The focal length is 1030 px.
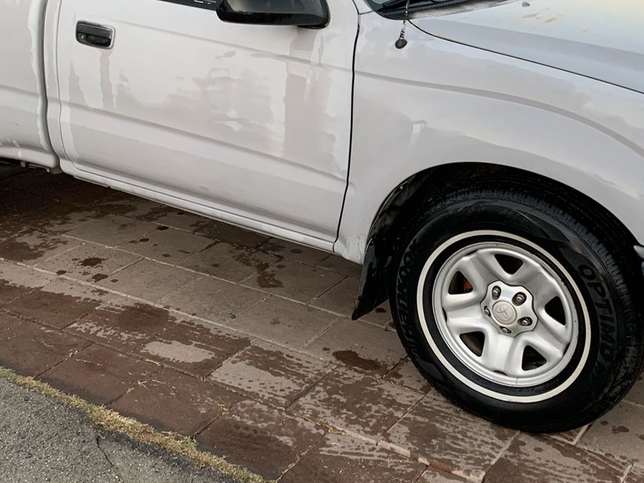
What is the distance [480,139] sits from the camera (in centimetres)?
332

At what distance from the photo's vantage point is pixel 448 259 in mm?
3535

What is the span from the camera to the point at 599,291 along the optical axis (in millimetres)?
3244

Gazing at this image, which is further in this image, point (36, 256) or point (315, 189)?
point (36, 256)

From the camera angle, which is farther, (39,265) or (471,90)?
(39,265)

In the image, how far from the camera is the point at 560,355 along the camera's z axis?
11.3 ft

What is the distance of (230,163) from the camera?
3952 mm

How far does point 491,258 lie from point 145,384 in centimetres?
136

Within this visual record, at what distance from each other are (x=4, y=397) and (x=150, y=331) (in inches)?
27.7

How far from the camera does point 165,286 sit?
465cm

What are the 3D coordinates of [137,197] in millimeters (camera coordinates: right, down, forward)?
(-991, -238, 5492)

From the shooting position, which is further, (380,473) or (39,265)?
(39,265)

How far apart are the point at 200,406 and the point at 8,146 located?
1.75 m

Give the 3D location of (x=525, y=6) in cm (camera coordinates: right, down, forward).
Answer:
(75, -87, 380)

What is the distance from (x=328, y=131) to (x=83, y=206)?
2.39m

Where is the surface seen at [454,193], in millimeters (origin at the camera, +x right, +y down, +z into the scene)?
(446, -164, 3489)

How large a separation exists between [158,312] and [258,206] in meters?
0.76

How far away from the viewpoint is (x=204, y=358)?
4.03m

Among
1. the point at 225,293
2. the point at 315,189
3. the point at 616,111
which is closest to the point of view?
the point at 616,111

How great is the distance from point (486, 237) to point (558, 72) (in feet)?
1.90

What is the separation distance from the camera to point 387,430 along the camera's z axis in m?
3.61

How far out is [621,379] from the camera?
132 inches

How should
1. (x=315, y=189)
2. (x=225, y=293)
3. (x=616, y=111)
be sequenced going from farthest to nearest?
(x=225, y=293)
(x=315, y=189)
(x=616, y=111)
